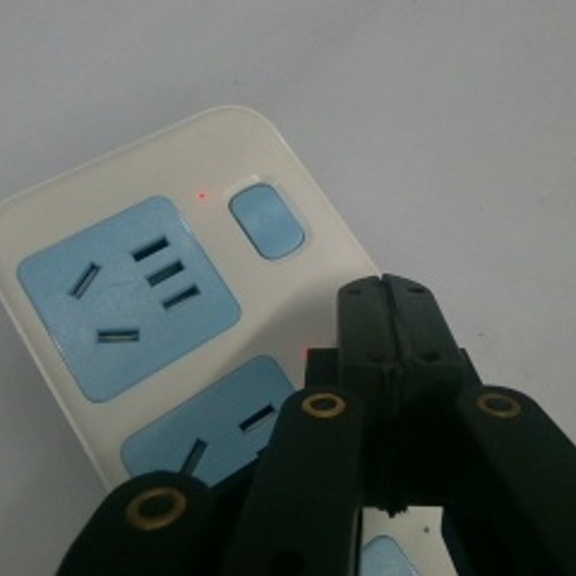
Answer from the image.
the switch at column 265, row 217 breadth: 11 millimeters
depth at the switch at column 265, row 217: 120 millimeters
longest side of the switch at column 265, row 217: 18 millimeters
